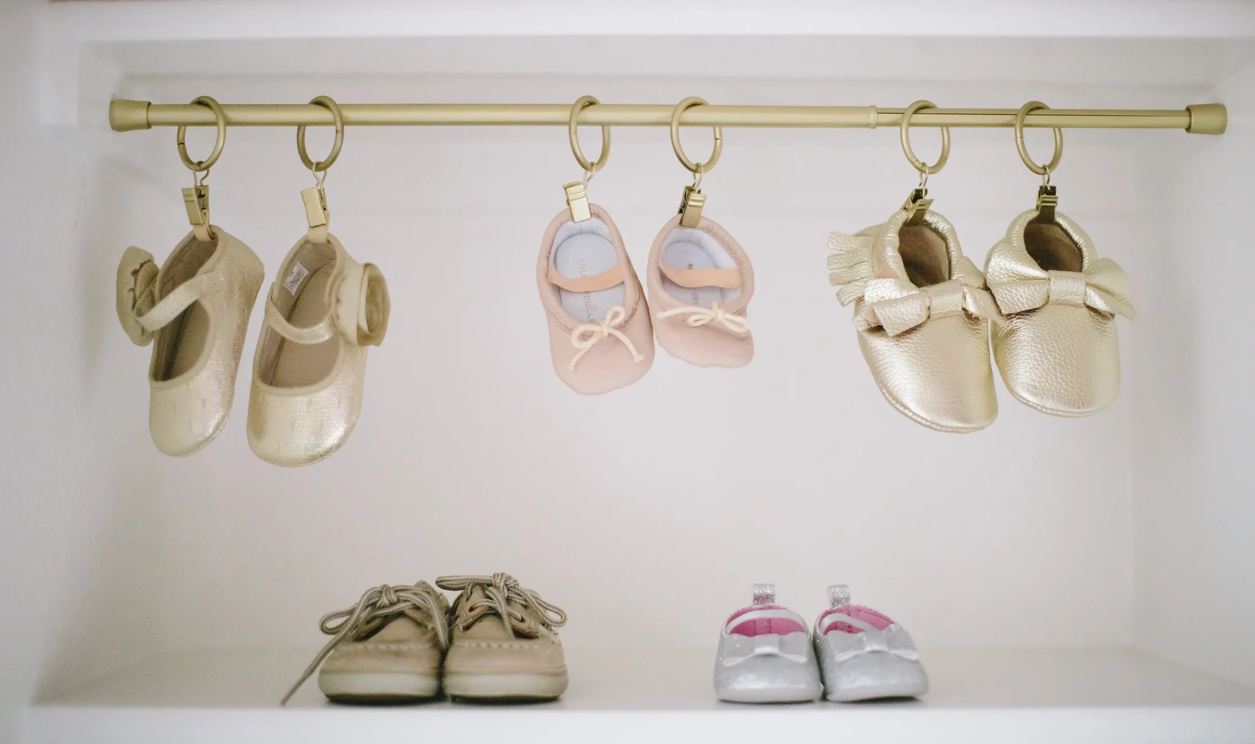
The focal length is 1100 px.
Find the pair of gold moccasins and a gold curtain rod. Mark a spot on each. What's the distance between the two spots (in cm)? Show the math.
Pair of gold moccasins: at (974, 314), depth ≈ 53.7 cm
Gold curtain rod: at (644, 114), depth ≈ 55.5 cm
Offset across the image ≈ 19.1 cm
Depth offset = 55.5 - 53.7 = 1.8 cm
Distance = sqrt(offset across the image^2 + depth offset^2) = sqrt(19.1^2 + 1.8^2) = 19.2 cm
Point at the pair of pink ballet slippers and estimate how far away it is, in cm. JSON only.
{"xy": [621, 308], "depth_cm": 55.3}
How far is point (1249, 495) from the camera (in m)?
0.56
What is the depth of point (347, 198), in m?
0.72
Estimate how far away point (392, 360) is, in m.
0.72
